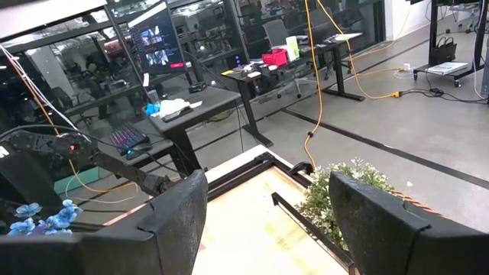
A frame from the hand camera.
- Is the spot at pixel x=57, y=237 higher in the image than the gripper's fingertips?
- No
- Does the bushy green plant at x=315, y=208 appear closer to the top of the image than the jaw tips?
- No
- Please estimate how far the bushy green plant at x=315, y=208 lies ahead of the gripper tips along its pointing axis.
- Around 27.1 centimetres
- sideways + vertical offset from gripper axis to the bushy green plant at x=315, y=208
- Right by 10.6 centimetres and down by 21.7 centimetres
